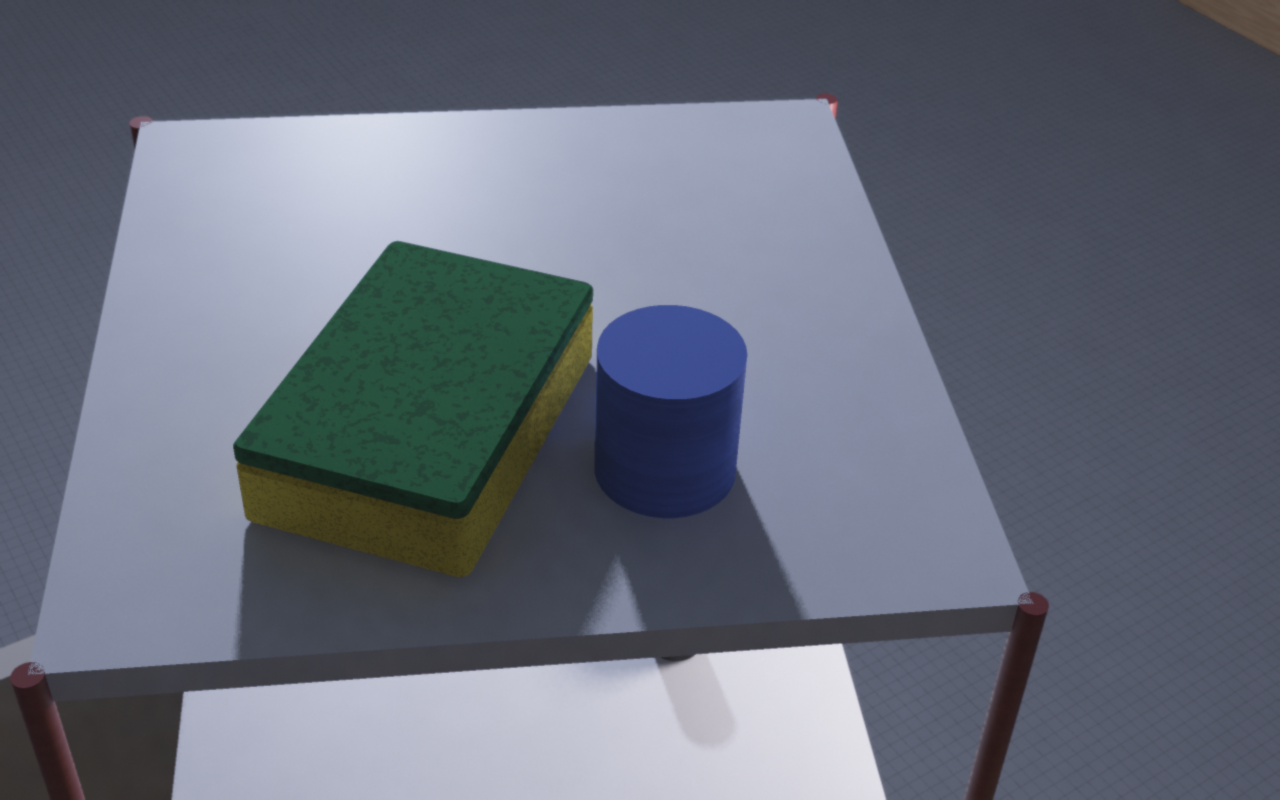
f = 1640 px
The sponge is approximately 7.2 centimetres in width.
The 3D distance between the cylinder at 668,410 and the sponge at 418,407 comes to 7.0 centimetres.
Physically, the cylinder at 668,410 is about 6.0 centimetres in length.
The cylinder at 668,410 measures 4.0 centimetres across.
